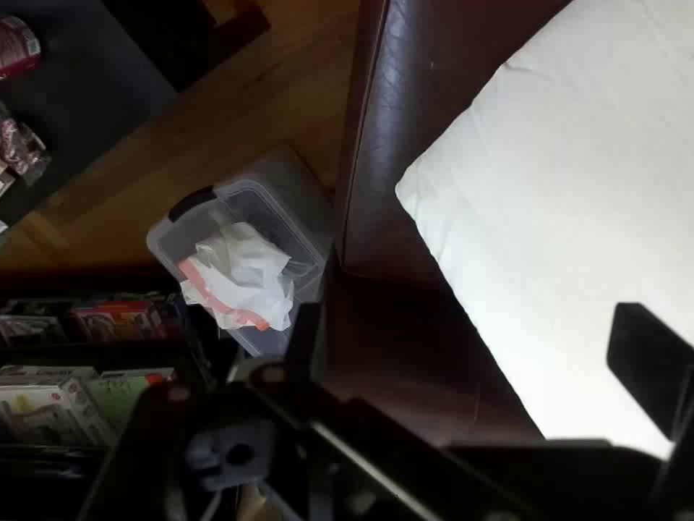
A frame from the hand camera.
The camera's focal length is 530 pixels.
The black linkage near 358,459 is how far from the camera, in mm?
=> It's 83 mm away.
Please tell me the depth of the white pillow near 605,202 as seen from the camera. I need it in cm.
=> Close to 45.6 cm.
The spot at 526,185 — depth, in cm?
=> Estimated at 50.5 cm.
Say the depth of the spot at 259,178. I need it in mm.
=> It's 1040 mm away.
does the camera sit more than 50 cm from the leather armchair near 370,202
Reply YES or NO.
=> YES.
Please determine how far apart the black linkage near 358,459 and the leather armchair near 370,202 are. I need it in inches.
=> Close to 28.2 in.
